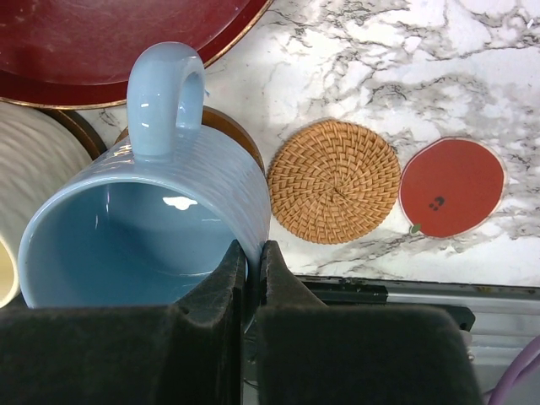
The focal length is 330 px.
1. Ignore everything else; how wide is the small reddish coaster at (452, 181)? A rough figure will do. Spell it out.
eight centimetres
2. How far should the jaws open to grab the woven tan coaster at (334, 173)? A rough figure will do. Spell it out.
ten centimetres
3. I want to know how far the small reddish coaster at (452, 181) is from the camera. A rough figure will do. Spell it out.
twenty-five centimetres
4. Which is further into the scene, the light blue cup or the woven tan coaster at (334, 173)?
the woven tan coaster
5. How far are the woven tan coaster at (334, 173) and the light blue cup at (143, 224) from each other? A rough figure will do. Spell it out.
thirteen centimetres
